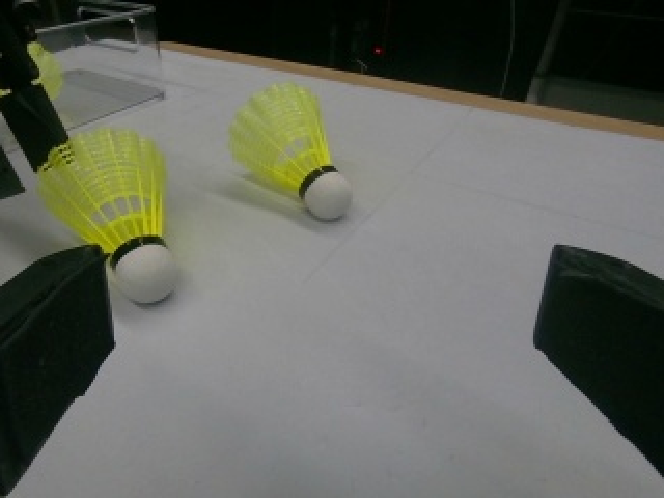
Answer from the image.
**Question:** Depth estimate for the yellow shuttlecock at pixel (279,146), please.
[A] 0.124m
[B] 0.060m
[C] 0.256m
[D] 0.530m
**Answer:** [C]

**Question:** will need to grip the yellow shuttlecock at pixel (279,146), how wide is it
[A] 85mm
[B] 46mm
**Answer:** [B]

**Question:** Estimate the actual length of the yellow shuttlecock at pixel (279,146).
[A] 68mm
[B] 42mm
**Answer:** [A]

